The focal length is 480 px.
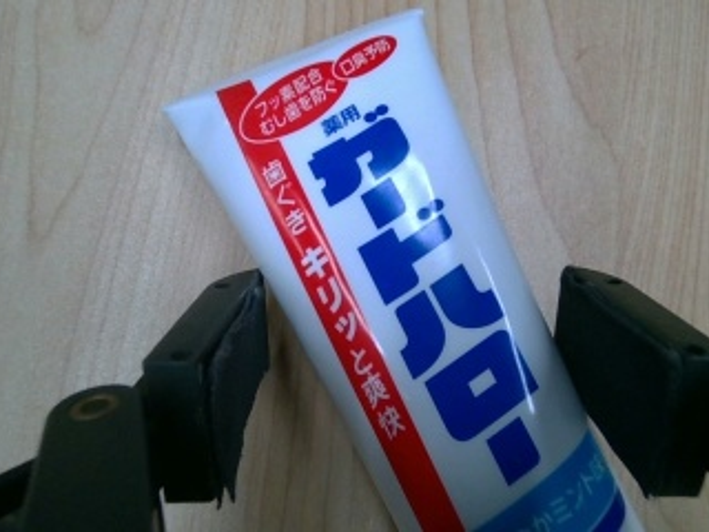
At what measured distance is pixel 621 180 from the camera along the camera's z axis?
122 millimetres

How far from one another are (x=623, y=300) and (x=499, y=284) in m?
0.021

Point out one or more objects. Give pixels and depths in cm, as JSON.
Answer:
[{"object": "toothpaste tube", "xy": [391, 291], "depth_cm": 8.7}]

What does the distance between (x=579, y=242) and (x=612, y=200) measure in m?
0.015

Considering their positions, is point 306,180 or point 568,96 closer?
point 306,180

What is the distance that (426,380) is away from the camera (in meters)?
0.086

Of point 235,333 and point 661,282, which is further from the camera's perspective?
point 661,282

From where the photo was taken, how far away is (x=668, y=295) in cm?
12.0

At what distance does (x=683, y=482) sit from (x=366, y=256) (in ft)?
0.193

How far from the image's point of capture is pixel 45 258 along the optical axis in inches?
4.15

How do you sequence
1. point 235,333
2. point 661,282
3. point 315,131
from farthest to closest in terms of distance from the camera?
point 661,282 > point 315,131 > point 235,333

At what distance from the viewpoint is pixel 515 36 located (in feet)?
0.406

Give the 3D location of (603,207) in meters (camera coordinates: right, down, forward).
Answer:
(0.064, -0.015, 0.121)

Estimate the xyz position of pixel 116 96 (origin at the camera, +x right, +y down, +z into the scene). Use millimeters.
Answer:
(-54, -39, 111)

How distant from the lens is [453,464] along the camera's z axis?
3.36 inches

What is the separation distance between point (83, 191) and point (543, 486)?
0.112 m

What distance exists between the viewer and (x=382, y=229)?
0.089 metres

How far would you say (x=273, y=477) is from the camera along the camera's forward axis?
0.345 ft
